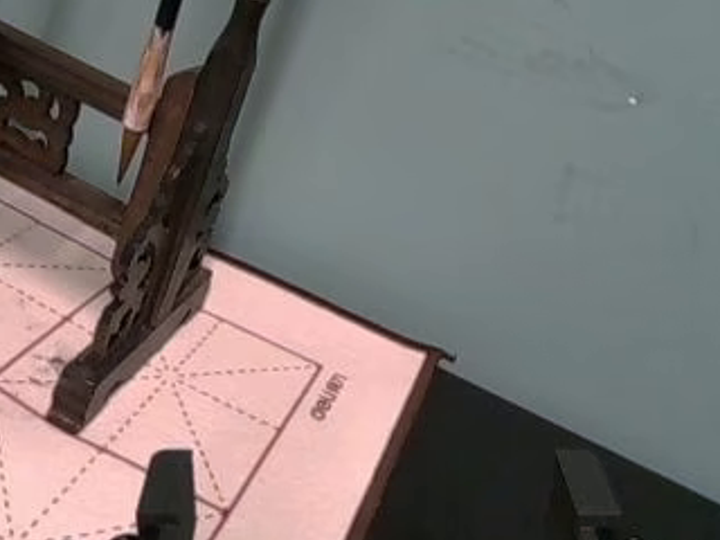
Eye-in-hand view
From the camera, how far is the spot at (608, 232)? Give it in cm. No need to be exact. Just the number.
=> 40
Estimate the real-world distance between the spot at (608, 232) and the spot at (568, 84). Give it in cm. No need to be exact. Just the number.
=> 7
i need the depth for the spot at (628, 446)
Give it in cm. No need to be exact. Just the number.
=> 43
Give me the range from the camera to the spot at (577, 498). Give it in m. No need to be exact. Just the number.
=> 0.16
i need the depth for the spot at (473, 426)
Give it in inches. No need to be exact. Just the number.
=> 16
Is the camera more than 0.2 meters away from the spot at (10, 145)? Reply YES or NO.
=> YES
